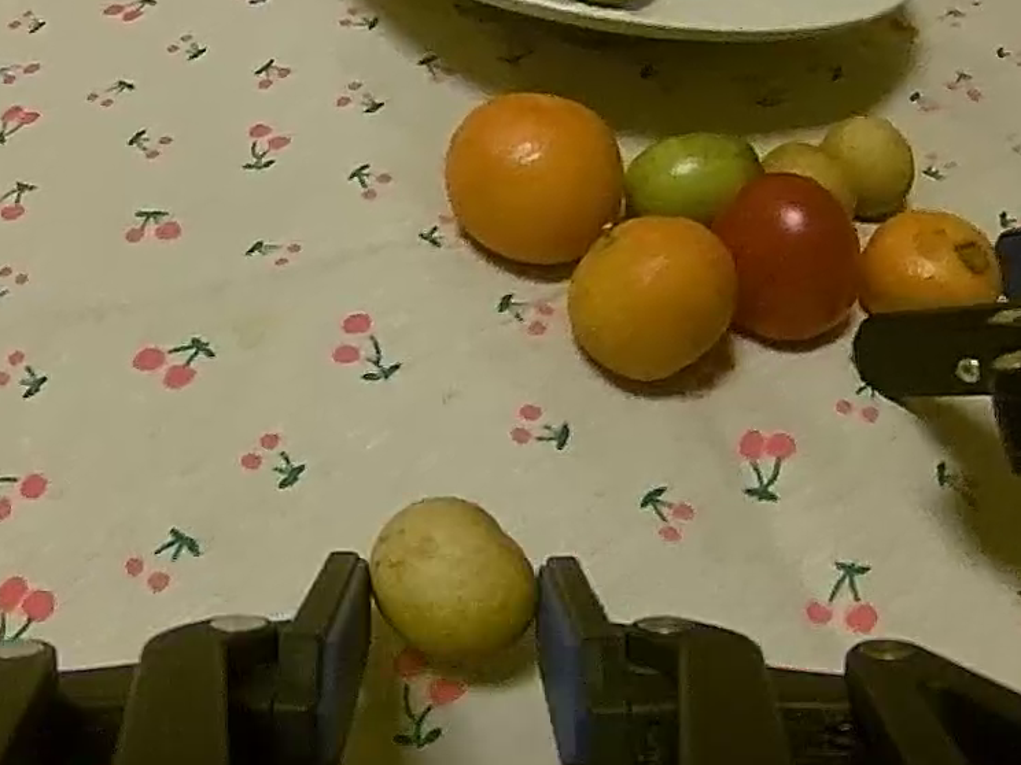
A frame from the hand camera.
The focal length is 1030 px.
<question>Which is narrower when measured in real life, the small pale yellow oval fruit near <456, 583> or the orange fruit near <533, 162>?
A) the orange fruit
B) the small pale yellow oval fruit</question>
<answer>B)</answer>
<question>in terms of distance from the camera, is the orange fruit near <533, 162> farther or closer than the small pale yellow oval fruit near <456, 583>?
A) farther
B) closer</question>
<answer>A)</answer>
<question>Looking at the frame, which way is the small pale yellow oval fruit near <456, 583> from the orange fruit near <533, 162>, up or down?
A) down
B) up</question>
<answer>A)</answer>
